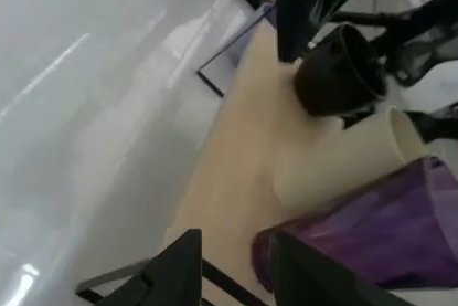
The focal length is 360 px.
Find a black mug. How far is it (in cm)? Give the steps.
Position in the image: (352, 86)
Opposite edges: (317, 45), (358, 108)
Apparent size = sqrt((358 - 317)^2 + (108 - 45)^2) = 75 px
Actual size ≈ 9.0 cm
Depth = focal length * actual size / apparent size = 360 * 9.0 / 75 = 43.2 cm
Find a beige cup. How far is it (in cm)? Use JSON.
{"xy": [352, 158], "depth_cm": 30.6}
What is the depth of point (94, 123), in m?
0.41
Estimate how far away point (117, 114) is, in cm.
43.4
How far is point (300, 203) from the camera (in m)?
0.35
